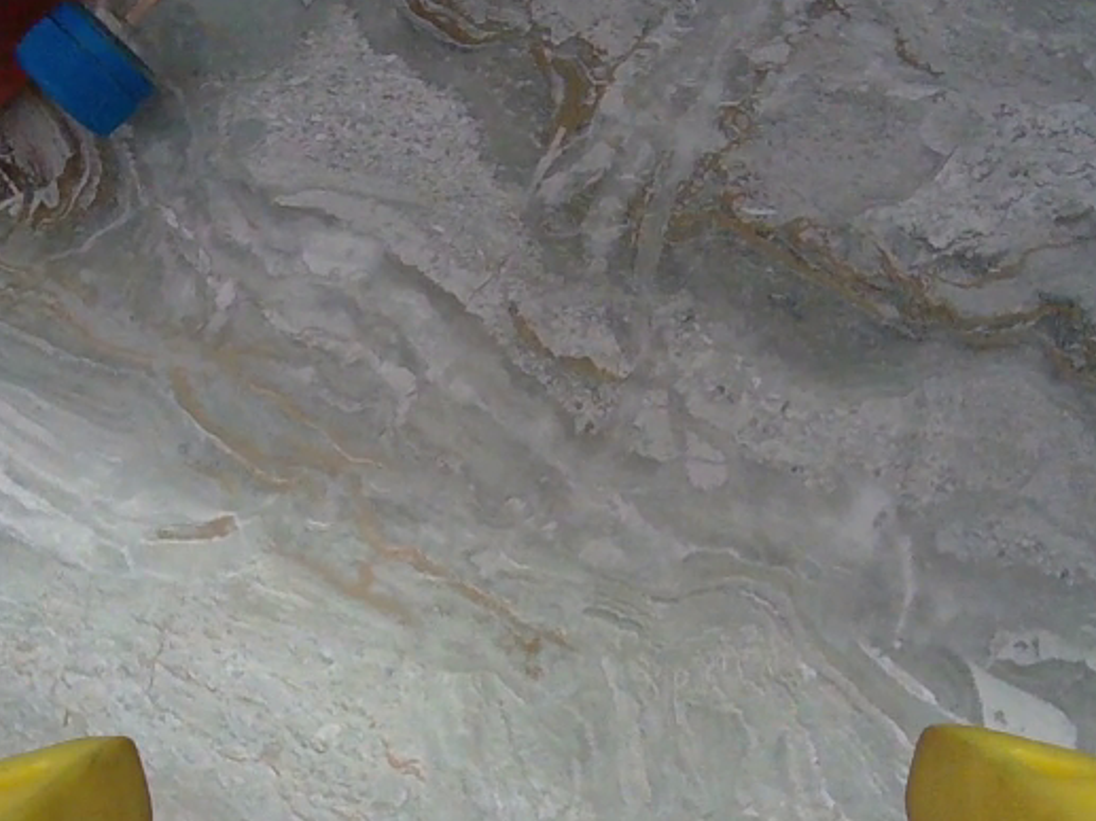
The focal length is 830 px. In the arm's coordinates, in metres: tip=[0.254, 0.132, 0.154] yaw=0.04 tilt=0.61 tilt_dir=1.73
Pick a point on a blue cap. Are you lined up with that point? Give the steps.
Blue cap: pixel (83, 68)
Where the gripper would land if it went straight down: (570, 668)
Offset right in the picture: about -0.126 m
Offset up in the picture: about 0.163 m
Picture right, in the arm's axes = (cos(yaw), sin(yaw)) = (cos(0.04), sin(0.04)) = (0.999, 0.040)
Picture up, in the arm's axes = (-sin(yaw), cos(yaw)) = (-0.040, 0.999)
Move = offset right * picture right + offset up * picture up = -0.126 * (0.999, 0.040) + 0.163 * (-0.040, 0.999) = (-0.132, 0.158) m
Goal = tip + move = (0.254, 0.132) + (-0.132, 0.158) = (0.122, 0.290) m
Length of the move = sqrt((-0.132)^2 + 0.158^2) = 0.206 m
Lined up (within 0.02 m)? 0.206 >= 0.02, so no
